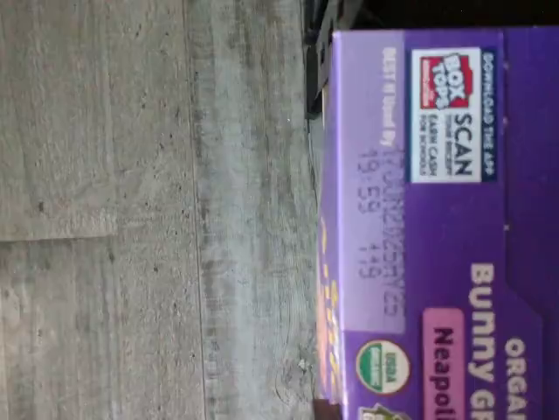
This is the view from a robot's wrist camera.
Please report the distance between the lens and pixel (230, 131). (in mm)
It's 389 millimetres away.

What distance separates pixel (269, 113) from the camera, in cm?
Around 39.1 centimetres.

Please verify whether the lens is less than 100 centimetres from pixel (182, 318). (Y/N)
Y

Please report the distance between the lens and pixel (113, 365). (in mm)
Somewhere near 388 millimetres.

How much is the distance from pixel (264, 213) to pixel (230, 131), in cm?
Approximately 6.5 centimetres.

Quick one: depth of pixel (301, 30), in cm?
Maybe 39.0 centimetres.

